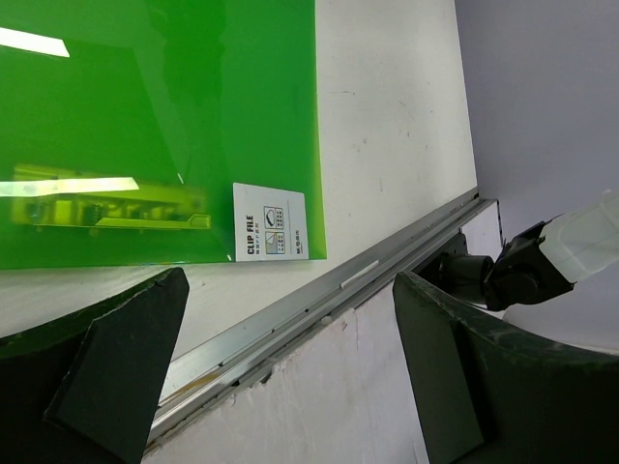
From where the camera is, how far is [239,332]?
0.267 m

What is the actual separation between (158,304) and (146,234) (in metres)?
0.100

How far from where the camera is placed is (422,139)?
1.601 feet

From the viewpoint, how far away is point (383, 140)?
1.364 ft

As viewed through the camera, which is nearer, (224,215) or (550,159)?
(224,215)

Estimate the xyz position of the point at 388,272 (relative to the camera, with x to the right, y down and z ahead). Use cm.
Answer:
(9.7, 4.1, 42.8)

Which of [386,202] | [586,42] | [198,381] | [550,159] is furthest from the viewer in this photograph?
[550,159]

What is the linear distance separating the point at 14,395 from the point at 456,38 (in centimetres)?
68.6

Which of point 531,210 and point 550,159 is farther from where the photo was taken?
point 531,210

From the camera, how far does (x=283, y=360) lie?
11.44 inches

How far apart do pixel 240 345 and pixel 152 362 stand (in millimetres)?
156

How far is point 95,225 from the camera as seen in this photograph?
0.192m

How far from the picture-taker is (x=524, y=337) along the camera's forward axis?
8.1cm

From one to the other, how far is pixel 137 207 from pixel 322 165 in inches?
6.88

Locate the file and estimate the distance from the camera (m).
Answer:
[156, 127], 0.219 m

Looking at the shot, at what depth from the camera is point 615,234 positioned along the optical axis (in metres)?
0.353

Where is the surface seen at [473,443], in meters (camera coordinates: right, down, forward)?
(0.037, 0.045, 0.081)

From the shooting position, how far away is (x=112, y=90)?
20.1cm
